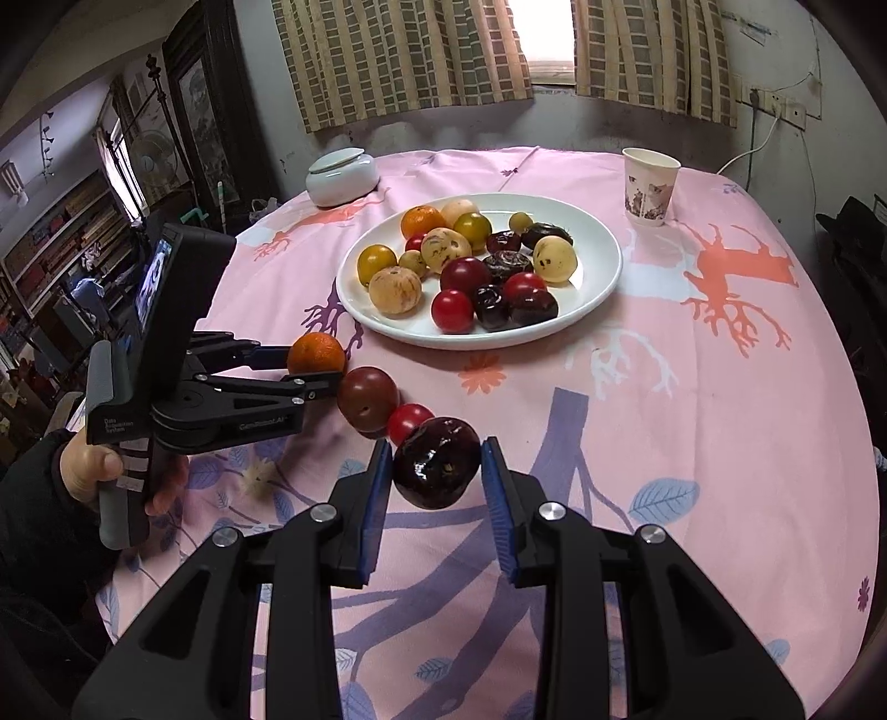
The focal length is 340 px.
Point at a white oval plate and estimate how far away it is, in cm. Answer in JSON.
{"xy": [599, 253], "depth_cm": 27.1}
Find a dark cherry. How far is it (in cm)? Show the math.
Position in the image: (438, 458)
Opposite edges: (403, 441), (469, 482)
Size in the image = √((469 − 403)² + (482 − 441)²) = 78 px
True size ≈ 2.8 cm
Distance from the camera = focal length × true size / size in the image = 340 × 2.8 / 78 = 12.2 cm
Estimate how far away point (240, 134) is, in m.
1.159
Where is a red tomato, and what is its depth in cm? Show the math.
Position in the image: (450, 306)
Opposite edges: (431, 311), (473, 311)
Size in the image = 473 − 431 = 42 px
True size ≈ 3.0 cm
Distance from the camera = focal length × true size / size in the image = 340 × 3.0 / 42 = 24.3 cm
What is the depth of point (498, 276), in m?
0.265
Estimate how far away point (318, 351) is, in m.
0.234
